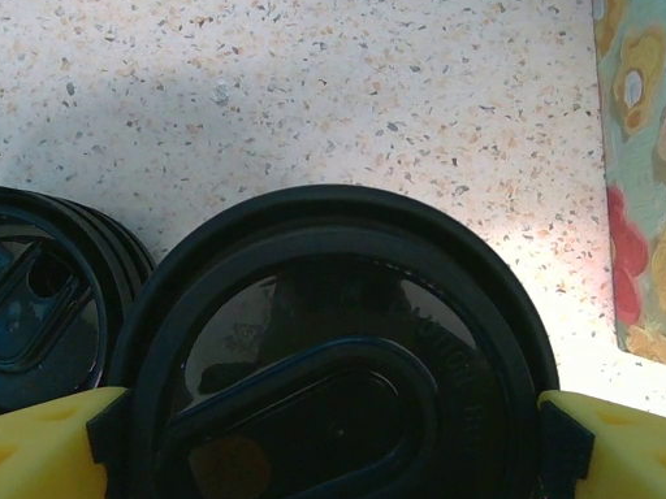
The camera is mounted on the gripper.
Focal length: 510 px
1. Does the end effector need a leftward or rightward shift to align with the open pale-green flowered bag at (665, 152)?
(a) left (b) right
b
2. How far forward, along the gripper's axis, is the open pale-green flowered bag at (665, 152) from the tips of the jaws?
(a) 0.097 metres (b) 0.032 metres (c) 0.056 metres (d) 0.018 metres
a
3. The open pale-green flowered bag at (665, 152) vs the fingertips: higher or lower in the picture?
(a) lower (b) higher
b
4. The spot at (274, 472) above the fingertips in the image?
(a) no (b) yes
a
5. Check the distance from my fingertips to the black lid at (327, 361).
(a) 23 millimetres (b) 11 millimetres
b
